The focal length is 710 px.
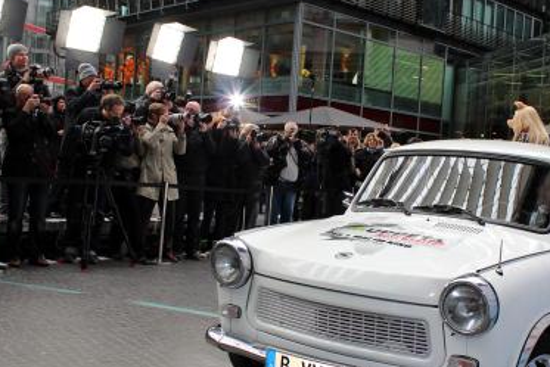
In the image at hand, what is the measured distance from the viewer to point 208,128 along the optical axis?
11131mm

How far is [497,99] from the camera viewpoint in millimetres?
34126

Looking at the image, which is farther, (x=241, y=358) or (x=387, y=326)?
(x=241, y=358)

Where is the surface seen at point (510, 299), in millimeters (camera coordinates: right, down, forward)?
(1253, 619, 3682)

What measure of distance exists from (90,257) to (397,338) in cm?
685

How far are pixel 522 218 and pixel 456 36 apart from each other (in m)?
32.6

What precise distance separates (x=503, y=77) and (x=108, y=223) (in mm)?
27149

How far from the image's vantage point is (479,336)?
11.8 ft

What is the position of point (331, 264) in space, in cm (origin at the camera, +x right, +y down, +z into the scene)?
(32, 47, 403)

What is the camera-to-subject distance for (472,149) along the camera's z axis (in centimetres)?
531

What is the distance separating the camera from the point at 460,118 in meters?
36.6

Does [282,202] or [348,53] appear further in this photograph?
[348,53]

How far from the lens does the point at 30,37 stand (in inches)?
2566

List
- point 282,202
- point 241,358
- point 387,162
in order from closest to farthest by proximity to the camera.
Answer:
point 241,358
point 387,162
point 282,202

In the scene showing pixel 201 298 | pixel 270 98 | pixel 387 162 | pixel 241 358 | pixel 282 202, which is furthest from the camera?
pixel 270 98

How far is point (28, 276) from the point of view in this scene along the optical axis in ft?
28.0

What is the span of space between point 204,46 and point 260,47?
150 inches

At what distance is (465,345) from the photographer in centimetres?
361

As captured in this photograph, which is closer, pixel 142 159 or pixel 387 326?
pixel 387 326

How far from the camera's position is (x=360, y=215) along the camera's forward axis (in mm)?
5410

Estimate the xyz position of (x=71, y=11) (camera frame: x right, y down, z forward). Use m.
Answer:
(-3.58, -3.04, 12.76)

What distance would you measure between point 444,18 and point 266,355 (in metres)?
33.1

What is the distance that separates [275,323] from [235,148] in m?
7.55
